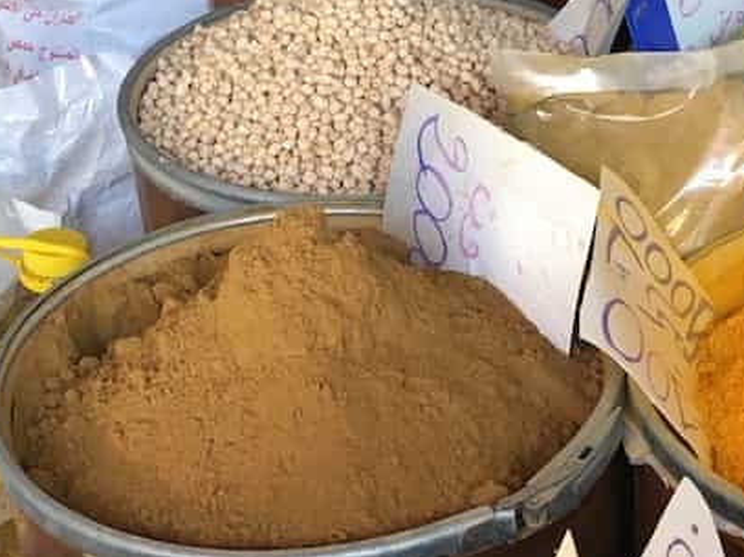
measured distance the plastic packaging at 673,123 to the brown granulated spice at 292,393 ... 0.42m
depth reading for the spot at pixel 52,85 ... 2.83m
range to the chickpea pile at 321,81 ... 2.07m
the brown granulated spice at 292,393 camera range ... 1.72m
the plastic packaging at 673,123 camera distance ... 2.00m
